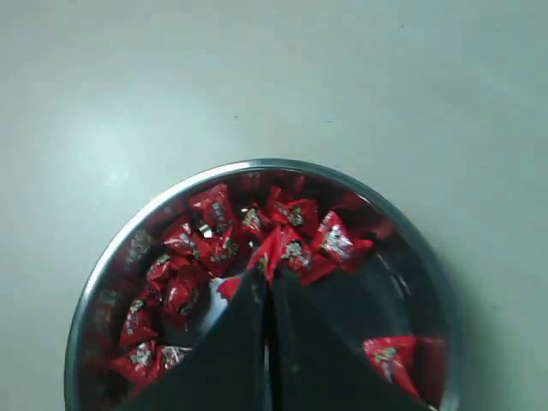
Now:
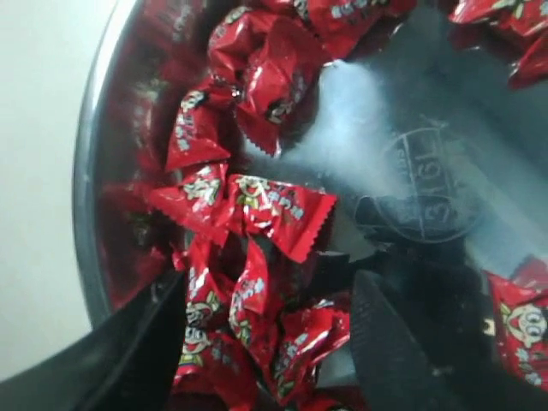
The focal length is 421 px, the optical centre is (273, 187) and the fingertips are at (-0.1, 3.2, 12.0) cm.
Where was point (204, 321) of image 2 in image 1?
out of view
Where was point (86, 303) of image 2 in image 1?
out of view
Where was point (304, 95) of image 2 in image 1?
[198, 298]
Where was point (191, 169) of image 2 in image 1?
[134, 345]
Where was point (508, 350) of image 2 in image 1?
out of view
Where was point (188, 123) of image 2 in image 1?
[134, 319]
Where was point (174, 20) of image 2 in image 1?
[127, 260]
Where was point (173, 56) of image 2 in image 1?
[125, 279]
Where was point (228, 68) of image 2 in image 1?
[157, 288]
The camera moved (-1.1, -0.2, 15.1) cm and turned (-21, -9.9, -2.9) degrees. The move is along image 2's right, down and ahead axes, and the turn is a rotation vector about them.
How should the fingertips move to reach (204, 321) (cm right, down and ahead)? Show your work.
Match in image 1: out of view, so can't triangulate
Depth by eye ≈ 14.5 cm
Right of the camera = (x - centre x) × depth / focal length = (204 - 273) × 14.5 / 421 = -2.4 cm
Down from the camera = (y - centre y) × depth / focal length = (321 - 187) × 14.5 / 421 = 4.6 cm
Offset = (right, down, depth) - fingertips = (-2.4, 4.6, 14.5) - (-0.1, 3.2, 12.0) = (-2.3, 1.4, 2.5) cm
Would closing now pinch that exact spot? no
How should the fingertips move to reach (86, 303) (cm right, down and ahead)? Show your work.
Match in image 1: out of view, so can't triangulate
Depth by eye ≈ 14.4 cm
Right of the camera = (x - centre x) × depth / focal length = (86 - 273) × 14.4 / 421 = -6.4 cm
Down from the camera = (y - centre y) × depth / focal length = (303 - 187) × 14.4 / 421 = 4.0 cm
Offset = (right, down, depth) - fingertips = (-6.4, 4.0, 14.4) - (-0.1, 3.2, 12.0) = (-6.3, 0.8, 2.4) cm
Would closing now pinch that exact spot? no
